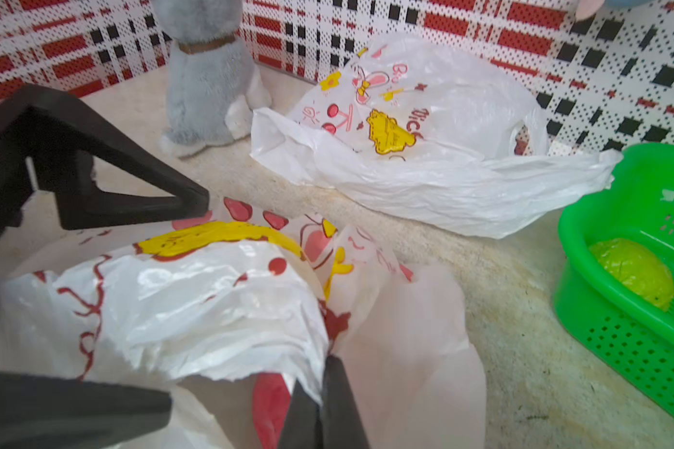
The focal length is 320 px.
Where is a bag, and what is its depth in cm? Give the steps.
Pixel: (407, 129)
Opposite edges: (307, 94), (601, 189)
Apparent size = sqrt((601 - 307)^2 + (189 - 94)^2) = 309 px
Actual size: about 39.3 cm
Depth = focal length * actual size / apparent size = 320 * 39.3 / 309 = 40.7 cm
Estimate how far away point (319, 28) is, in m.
0.63
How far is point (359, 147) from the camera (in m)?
0.46
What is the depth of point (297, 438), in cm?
6.5
